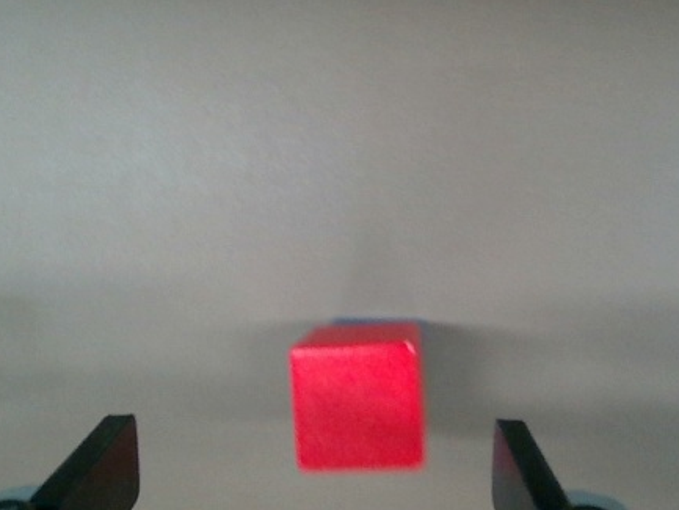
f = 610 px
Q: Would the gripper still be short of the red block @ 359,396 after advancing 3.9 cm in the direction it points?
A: Yes.
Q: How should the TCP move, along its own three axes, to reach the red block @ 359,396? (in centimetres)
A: You'd move 1.1 cm right, 2.5 cm down and 8.2 cm forward.
